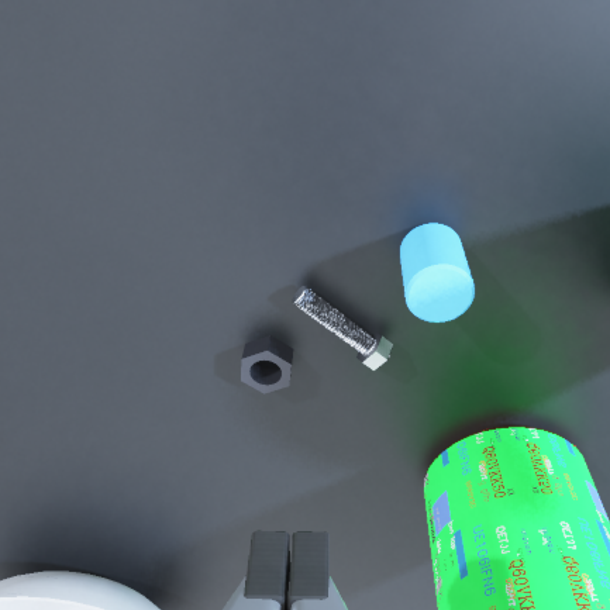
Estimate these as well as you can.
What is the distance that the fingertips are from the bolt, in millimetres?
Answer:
100
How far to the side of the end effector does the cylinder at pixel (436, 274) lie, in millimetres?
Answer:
40 to the right
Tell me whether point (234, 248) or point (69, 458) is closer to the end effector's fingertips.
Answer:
point (234, 248)
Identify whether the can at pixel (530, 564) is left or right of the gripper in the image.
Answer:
right
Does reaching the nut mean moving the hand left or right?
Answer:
left
